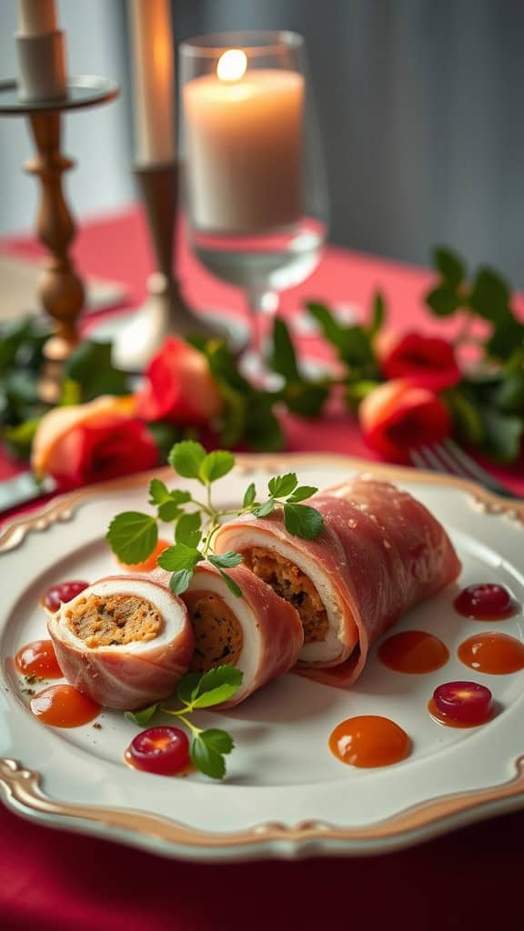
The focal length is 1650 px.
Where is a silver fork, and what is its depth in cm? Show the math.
Position in the image: (456, 465)
Opposite edges: (414, 448), (518, 495)
Apparent size = √((518 − 414)² + (495 − 448)²) = 114 px
Real size ≈ 6.0 cm
Depth = focal length × real size / apparent size = 1650 × 6.0 / 114 = 86.8 cm
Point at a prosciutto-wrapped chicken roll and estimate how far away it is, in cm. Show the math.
Position in the image: (348, 570)
Opposite edges: (274, 590), (448, 538)
Apparent size = √((448 − 274)² + (590 − 538)²) = 182 px
Real size ≈ 7.8 cm
Depth = focal length × real size / apparent size = 1650 × 7.8 / 182 = 70.7 cm
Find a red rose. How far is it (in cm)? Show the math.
Position in the image: (92, 443)
Opposite edges: (33, 451), (150, 435)
Apparent size = √((150 − 33)² + (451 − 435)²) = 118 px
Real size ≈ 6.0 cm
Depth = focal length × real size / apparent size = 1650 × 6.0 / 118 = 83.9 cm
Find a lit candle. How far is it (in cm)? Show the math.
Position in the image: (245, 145)
Opposite edges: (245, 52), (245, 231)
Apparent size = 231 − 52 = 179 px
Real size ≈ 10.0 cm
Depth = focal length × real size / apparent size = 1650 × 10.0 / 179 = 92.2 cm
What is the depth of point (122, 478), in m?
0.837
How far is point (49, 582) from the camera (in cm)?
76.1
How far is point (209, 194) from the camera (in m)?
0.925
